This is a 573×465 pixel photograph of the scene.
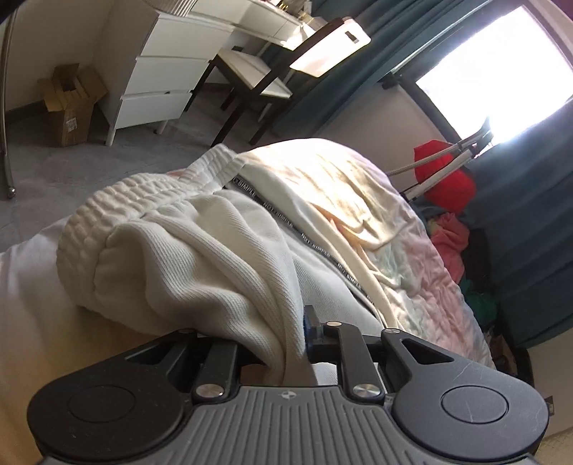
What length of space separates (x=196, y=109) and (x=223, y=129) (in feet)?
1.100

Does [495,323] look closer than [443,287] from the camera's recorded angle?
No

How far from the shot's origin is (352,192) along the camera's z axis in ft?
1.788

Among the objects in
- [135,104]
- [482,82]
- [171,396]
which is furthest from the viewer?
[482,82]

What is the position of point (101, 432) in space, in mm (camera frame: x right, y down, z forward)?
(-41, 40, 36)

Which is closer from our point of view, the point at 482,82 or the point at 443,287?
the point at 443,287

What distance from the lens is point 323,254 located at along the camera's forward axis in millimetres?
348

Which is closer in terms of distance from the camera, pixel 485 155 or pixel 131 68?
pixel 131 68

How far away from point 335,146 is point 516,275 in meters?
1.741

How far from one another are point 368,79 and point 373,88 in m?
0.104

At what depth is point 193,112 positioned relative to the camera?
4.479 feet

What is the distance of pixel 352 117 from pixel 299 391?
1.870 m

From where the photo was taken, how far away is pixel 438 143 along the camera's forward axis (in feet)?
3.901

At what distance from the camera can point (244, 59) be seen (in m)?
1.178

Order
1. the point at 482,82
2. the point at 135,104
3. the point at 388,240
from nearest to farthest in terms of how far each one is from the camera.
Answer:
the point at 388,240
the point at 135,104
the point at 482,82

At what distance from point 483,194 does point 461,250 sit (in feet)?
1.284

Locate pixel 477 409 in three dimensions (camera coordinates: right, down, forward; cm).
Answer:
(4.6, 4.0, 4.4)

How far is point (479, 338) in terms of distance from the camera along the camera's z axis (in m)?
0.756

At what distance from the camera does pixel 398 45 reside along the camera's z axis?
3.914 feet

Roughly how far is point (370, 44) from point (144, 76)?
1.336 meters

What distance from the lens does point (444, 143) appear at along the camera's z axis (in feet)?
3.847

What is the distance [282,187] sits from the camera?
346 millimetres

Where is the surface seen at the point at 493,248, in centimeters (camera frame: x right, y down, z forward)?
(139.8, 0.1, 142.8)
